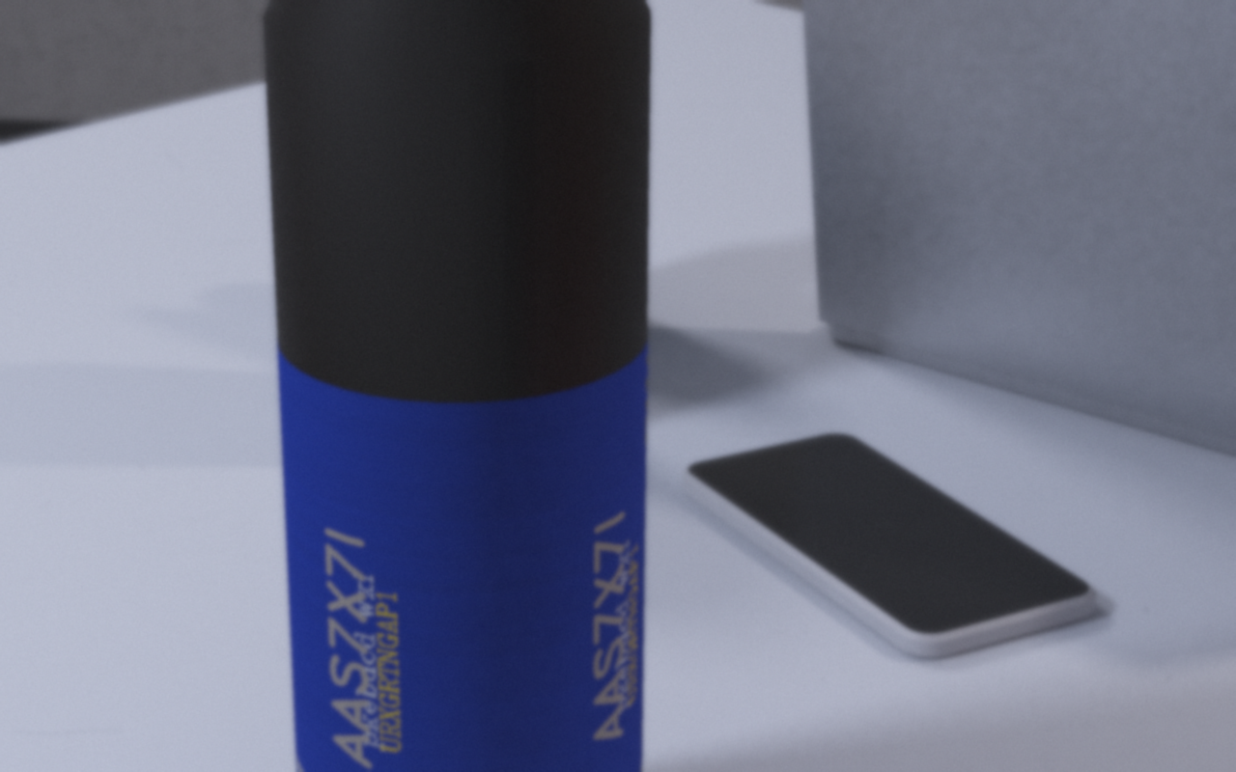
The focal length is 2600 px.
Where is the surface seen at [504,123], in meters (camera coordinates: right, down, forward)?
(-0.024, -0.056, 0.552)

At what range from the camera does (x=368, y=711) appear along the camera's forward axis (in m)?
0.61

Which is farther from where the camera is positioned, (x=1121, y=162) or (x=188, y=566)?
(x=1121, y=162)

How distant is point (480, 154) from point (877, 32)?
1.419ft

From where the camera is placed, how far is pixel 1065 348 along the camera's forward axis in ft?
3.17

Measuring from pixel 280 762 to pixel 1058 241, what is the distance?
369 millimetres

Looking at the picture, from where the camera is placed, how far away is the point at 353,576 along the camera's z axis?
1.965 feet

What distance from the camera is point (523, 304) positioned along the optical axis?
1.868 ft

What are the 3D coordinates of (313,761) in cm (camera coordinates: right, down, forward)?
(-7.4, 9.2, 63.2)

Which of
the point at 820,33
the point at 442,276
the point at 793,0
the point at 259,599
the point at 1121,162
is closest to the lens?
the point at 442,276

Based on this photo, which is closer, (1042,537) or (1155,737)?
(1155,737)

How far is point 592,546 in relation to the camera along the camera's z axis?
23.71 inches

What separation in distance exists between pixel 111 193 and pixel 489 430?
676 millimetres

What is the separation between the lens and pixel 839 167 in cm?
100.0

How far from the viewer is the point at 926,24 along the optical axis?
0.94 meters

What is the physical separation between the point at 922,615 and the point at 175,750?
0.23m

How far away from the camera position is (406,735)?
609 mm

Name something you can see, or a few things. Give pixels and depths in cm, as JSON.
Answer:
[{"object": "phone", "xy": [888, 544], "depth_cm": 84.9}]
